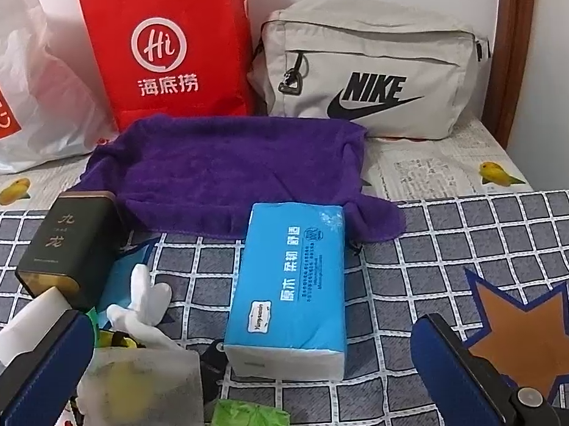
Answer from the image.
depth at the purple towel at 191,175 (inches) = 19.6
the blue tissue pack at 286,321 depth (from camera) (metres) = 0.261
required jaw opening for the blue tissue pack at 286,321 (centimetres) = 8.5
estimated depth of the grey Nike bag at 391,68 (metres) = 0.487
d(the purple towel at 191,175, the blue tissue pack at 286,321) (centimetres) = 28.8
